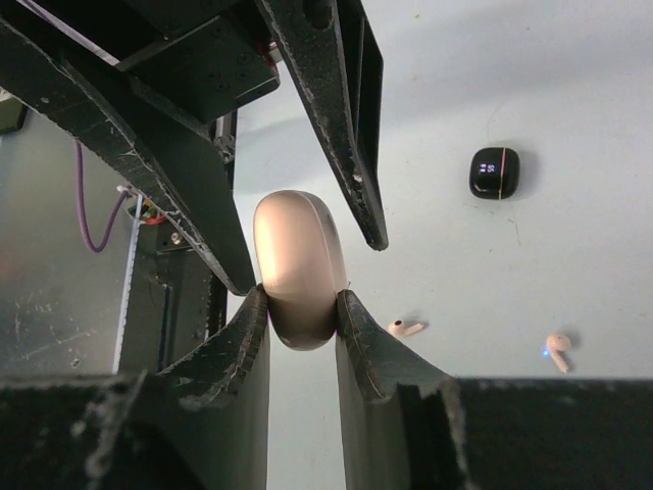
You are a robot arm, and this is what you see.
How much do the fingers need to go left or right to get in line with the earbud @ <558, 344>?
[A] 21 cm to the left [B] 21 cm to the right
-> [B]
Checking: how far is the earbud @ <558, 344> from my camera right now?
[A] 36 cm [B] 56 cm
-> [A]
